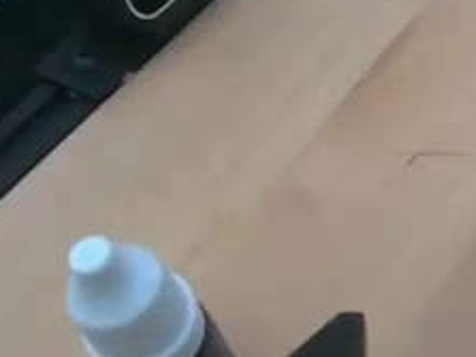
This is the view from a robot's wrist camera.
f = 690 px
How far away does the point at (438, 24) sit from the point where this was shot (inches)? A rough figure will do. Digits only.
7
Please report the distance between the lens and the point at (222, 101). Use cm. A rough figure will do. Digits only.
18
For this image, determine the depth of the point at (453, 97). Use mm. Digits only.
164
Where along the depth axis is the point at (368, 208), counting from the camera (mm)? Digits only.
150
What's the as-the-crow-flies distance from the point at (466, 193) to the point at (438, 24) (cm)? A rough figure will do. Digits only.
6
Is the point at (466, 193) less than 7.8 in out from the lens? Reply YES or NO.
YES.
